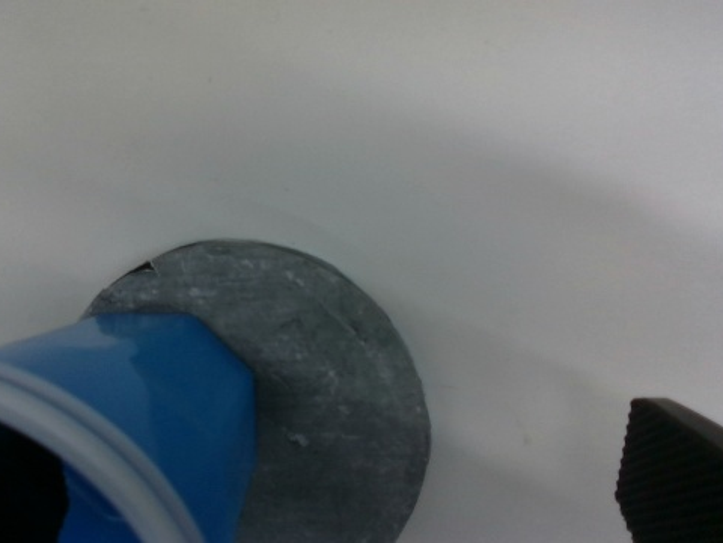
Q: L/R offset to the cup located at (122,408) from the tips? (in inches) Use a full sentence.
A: Lining my fingers up with the cup located at (122,408) takes a sideways move of 1.7 inches to the left.
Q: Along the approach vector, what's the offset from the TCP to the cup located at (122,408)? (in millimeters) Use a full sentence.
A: The along-axis distance from the fingertips to the cup located at (122,408) works out to 7 millimeters.
